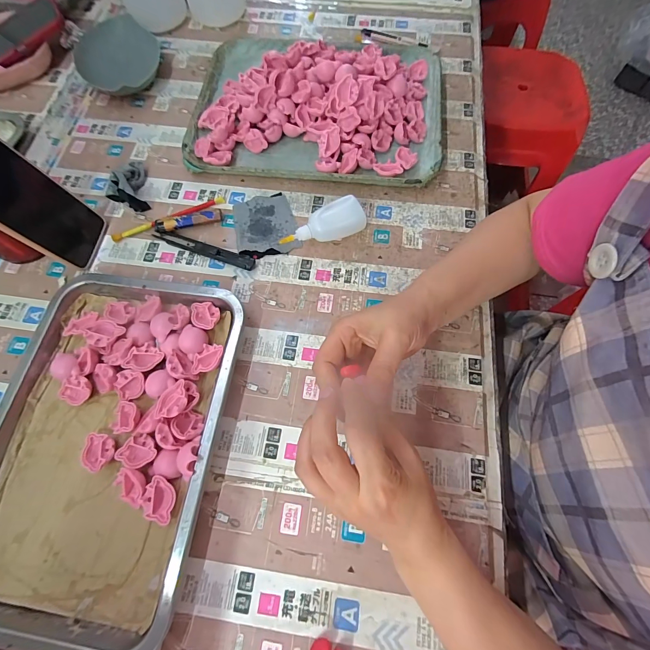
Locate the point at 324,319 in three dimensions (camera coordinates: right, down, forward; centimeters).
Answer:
(-0.1, -0.7, 37.3)

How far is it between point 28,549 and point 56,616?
0.060m

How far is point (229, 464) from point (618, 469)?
297 mm

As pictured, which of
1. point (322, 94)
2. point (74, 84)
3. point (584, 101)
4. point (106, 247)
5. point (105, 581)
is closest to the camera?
point (105, 581)

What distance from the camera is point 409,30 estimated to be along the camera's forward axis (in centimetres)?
53.1

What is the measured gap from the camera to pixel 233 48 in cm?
50.9

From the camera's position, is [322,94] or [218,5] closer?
[322,94]

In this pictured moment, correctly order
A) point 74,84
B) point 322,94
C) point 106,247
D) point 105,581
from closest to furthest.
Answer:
1. point 105,581
2. point 106,247
3. point 322,94
4. point 74,84

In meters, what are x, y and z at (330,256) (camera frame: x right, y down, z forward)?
(0.006, -0.082, 0.402)

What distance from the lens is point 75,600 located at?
0.282 meters

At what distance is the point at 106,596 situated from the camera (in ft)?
0.926

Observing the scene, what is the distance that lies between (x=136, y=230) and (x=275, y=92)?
0.817ft

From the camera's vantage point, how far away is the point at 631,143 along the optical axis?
4.389 ft

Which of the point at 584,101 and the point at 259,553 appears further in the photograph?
the point at 584,101

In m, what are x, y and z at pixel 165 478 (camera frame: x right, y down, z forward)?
(-0.142, 0.136, 0.304)

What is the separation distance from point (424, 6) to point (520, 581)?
2.719ft

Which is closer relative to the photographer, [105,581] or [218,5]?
[105,581]

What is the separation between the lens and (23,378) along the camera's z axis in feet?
1.121

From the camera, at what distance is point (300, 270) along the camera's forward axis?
39.6 cm

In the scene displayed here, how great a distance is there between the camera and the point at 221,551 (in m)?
0.298

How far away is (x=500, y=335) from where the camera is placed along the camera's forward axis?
1.470 ft

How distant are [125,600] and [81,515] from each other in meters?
0.080

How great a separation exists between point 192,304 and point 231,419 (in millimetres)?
129
